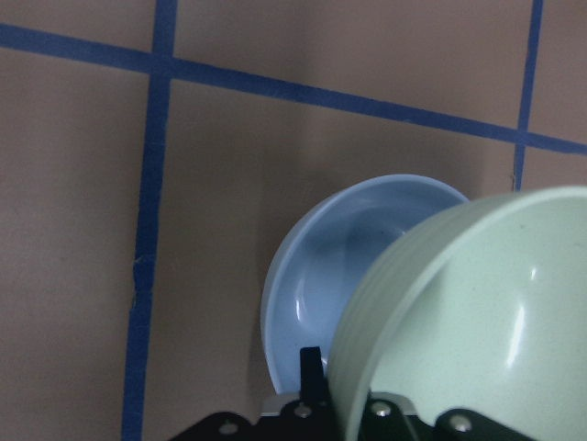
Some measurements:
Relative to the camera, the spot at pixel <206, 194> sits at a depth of 8.6in.
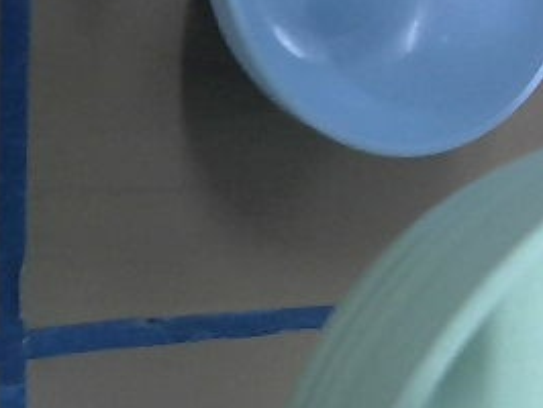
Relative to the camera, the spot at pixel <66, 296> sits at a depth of 12.5in.
